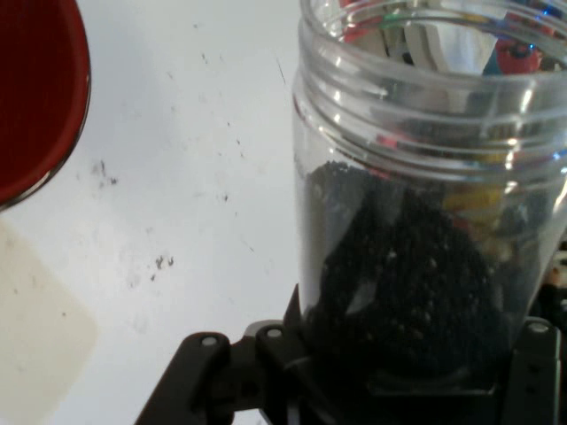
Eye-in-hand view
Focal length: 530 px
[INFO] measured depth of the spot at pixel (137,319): 332 millimetres
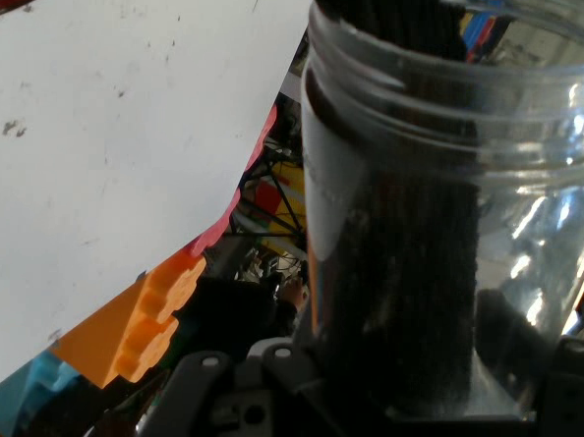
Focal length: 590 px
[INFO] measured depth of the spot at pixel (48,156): 342 millimetres
